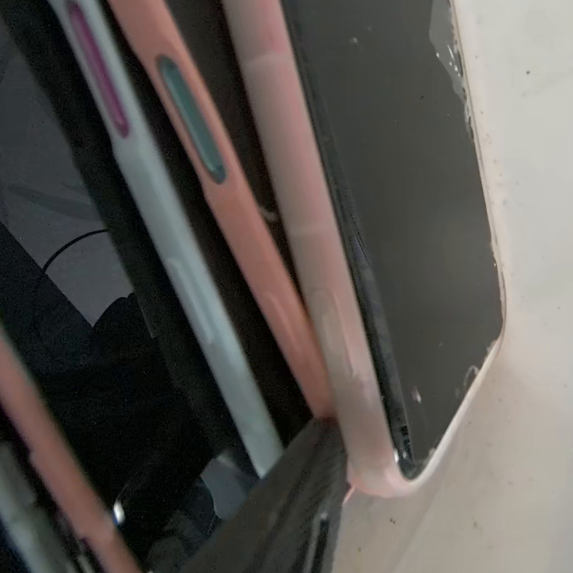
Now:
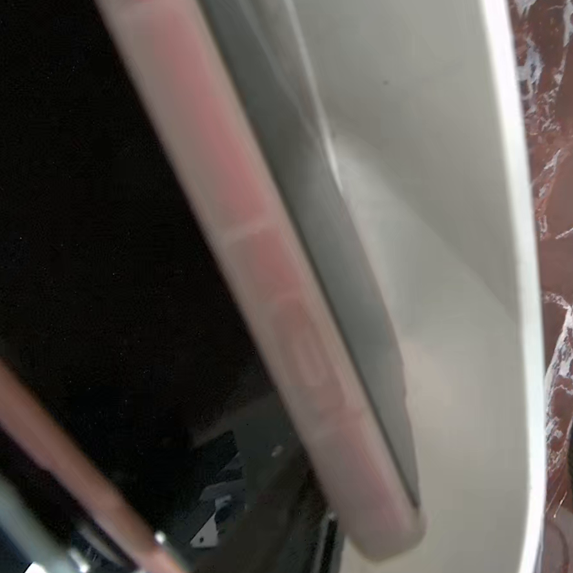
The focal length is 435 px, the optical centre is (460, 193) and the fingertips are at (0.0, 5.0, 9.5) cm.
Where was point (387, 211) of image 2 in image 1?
[509, 192]
